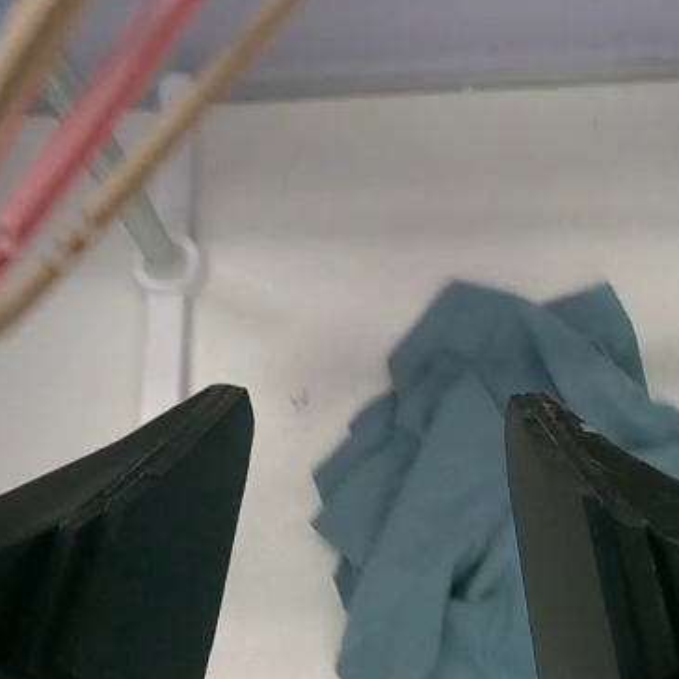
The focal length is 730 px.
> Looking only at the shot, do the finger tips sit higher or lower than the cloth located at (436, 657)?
Higher.
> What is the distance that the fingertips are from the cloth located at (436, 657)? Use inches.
Roughly 15.3 in.
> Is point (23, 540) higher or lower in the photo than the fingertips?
Lower.
